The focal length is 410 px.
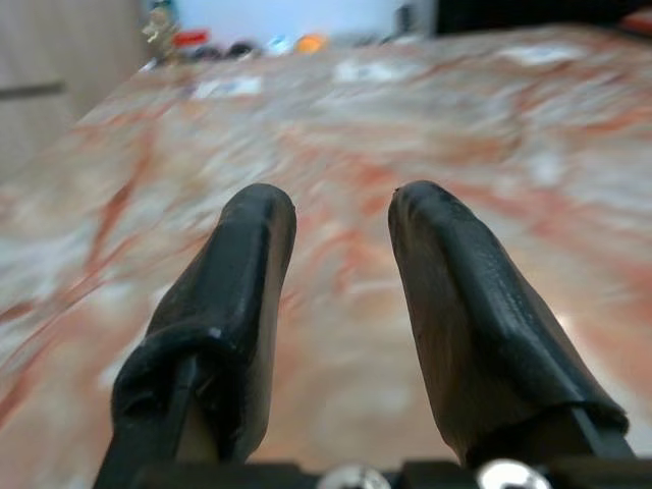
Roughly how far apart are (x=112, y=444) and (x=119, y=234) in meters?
0.287

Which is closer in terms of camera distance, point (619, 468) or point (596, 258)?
point (619, 468)

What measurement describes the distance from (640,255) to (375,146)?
244mm

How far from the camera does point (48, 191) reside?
0.395 m

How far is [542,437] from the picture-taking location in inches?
2.65

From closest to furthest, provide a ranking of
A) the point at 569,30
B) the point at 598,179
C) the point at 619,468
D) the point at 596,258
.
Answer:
the point at 619,468, the point at 596,258, the point at 598,179, the point at 569,30

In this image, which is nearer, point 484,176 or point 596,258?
point 596,258

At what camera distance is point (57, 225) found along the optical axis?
338 mm

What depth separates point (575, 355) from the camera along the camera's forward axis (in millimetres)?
69

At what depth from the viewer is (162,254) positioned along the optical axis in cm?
29.1

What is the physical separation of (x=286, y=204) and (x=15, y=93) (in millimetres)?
1027

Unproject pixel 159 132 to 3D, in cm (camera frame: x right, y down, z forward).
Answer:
(-20.7, -13.7, 51.1)

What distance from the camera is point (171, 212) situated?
339 millimetres

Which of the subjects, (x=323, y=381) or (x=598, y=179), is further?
(x=598, y=179)

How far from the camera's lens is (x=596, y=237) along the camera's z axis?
264 mm

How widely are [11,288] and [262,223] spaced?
28.0 cm

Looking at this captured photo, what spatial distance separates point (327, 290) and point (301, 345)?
43 mm

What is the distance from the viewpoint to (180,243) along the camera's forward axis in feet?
0.983

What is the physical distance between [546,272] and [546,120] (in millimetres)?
265

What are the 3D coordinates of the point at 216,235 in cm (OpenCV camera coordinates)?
(-2.0, -0.1, 7.4)

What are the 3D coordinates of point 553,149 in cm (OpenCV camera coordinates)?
(21.4, -8.7, 37.8)

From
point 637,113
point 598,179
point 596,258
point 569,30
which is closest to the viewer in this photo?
point 596,258

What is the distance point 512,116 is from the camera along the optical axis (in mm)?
453
